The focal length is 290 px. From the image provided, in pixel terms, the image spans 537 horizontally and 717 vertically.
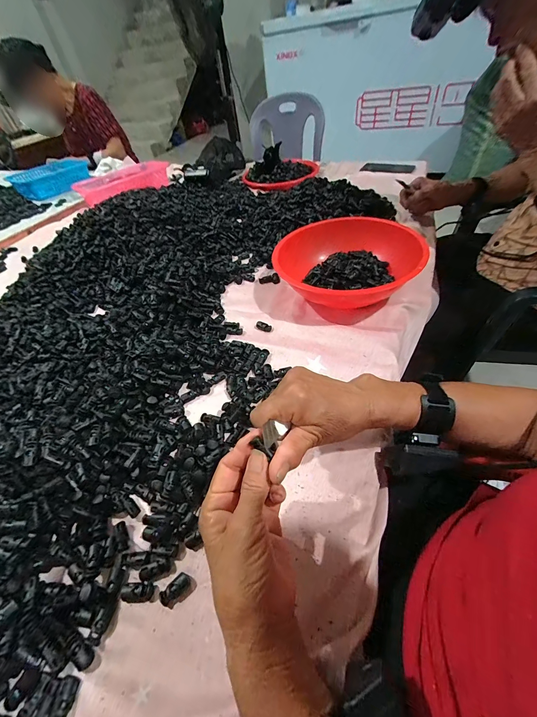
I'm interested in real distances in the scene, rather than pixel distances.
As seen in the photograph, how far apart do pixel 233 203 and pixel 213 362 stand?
0.579 m

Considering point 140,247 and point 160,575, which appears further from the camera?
point 140,247

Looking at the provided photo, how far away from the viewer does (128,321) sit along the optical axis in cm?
51.4

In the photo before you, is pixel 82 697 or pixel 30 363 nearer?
pixel 82 697

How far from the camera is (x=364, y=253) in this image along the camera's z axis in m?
0.548

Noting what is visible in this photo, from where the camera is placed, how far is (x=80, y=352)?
0.486 meters

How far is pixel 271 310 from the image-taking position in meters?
0.533

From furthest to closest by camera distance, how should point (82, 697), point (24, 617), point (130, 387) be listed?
point (130, 387) > point (24, 617) > point (82, 697)

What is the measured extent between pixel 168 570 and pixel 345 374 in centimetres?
30.7

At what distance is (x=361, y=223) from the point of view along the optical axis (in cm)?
55.5

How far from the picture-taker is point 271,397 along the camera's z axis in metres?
0.278

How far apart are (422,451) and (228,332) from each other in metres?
0.333

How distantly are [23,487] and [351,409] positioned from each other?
0.349 meters

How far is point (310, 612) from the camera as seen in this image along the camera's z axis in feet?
0.833

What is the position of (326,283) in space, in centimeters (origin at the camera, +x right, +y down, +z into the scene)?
(10.5, -13.6, 53.4)

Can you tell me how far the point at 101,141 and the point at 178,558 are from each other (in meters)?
1.673

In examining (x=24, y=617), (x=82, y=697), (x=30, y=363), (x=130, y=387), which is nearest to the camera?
(x=82, y=697)

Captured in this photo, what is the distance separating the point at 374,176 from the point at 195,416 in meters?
0.875

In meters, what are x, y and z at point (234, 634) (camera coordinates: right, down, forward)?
(-0.021, 0.174, 0.186)

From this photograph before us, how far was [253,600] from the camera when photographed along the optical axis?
0.634ft

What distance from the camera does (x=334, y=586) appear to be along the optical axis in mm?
261

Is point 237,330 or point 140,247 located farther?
point 140,247

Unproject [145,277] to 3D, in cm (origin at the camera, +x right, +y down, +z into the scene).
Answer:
(-23.7, -15.5, 56.7)
